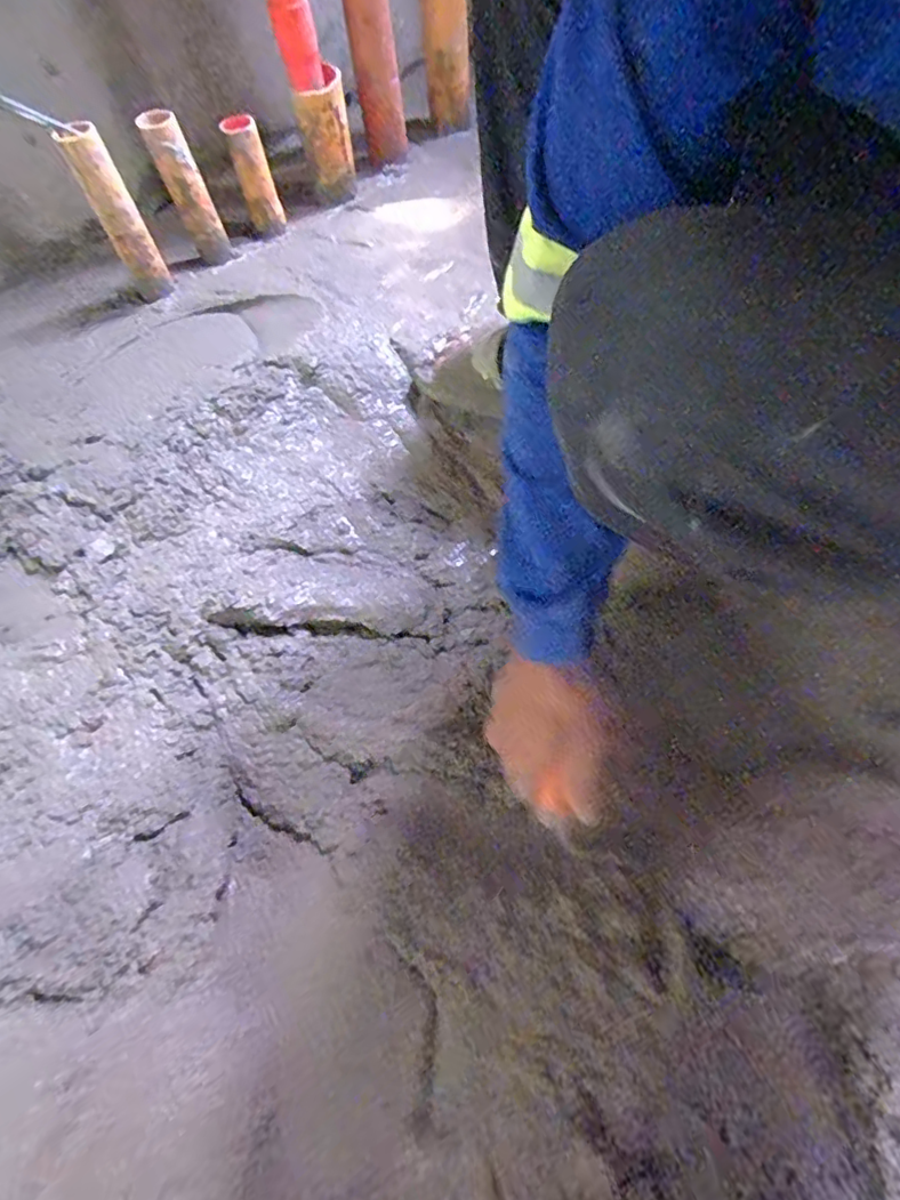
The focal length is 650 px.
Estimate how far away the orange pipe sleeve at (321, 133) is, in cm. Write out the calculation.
Endpoints: (322, 62), (347, 200)
Real size ≈ 18.2 cm
Size in the image = sqrt((347 - 322)^2 + (200 - 62)^2) = 140 px
Depth = focal length * real size / size in the image = 650 * 18.2 / 140 = 84.5 cm
